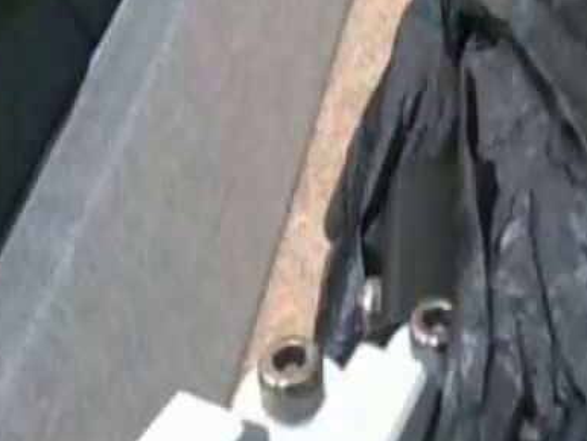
Prompt: Between the black bag at (563, 108) and the spot at pixel (560, 437), how far is it (centimeters)?
Response: About 3 cm apart.

Prompt: Length of the straight line joining the spot at pixel (574, 406) and the spot at pixel (548, 104) (centimeters)?
Response: Just about 3 cm.

Prompt: Can you tell if the black bag at (563, 108) is more than 5 cm away from the camera? Answer yes or no.
Response: yes

Prompt: What's the camera depth reading for the spot at pixel (444, 171) (centimeters)?
Response: 11 cm or so.

Prompt: Depth reading at the spot at pixel (536, 225) (centimeters)?
Response: It's 9 cm away.

Prompt: Find the distance between the spot at pixel (536, 225) and the spot at pixel (227, 50). Use centimeters.
Response: Around 45 cm.

